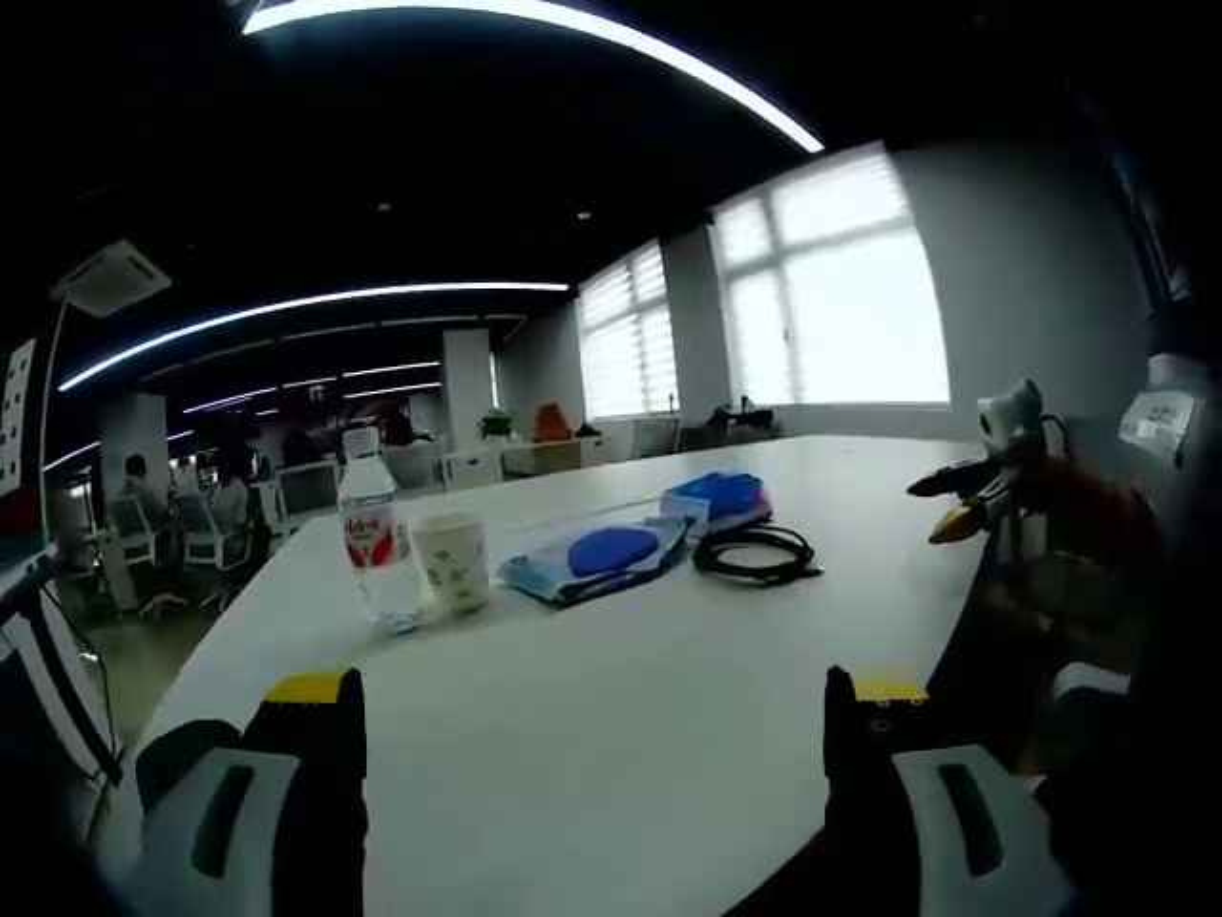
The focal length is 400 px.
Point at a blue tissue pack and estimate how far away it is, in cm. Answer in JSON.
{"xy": [566, 572], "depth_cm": 40.1}
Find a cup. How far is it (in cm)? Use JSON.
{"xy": [447, 539], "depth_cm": 33.3}
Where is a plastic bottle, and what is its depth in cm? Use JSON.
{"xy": [375, 535], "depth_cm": 28.8}
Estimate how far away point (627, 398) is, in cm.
446.1
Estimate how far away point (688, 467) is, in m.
1.18
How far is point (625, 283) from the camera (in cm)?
419.6
